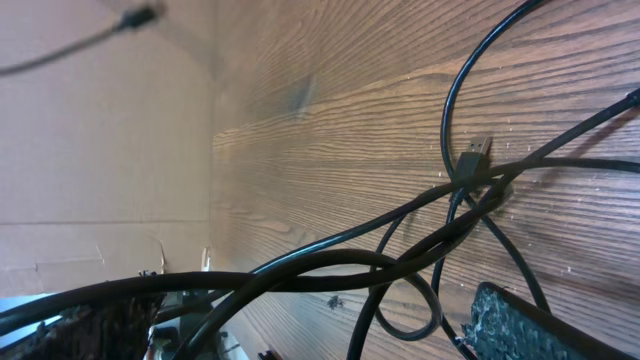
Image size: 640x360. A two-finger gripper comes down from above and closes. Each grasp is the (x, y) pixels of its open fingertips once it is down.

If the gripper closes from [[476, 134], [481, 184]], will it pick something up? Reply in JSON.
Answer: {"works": false, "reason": "misses"}

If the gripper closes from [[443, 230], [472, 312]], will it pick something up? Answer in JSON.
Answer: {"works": false, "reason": "misses"}

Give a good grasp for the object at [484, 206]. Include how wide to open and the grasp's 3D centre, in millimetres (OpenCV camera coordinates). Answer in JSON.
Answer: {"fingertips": [[478, 177], [510, 244]], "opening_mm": 44, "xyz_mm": [106, 19, 193]}

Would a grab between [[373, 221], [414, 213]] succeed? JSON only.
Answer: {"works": false, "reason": "too_narrow"}

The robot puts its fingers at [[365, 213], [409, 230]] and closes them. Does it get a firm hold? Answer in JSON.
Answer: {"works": false, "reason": "slips"}

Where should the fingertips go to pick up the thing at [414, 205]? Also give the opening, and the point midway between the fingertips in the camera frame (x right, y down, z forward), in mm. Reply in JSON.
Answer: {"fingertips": [[389, 201], [398, 234]], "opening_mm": 30, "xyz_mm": [66, 34, 281]}

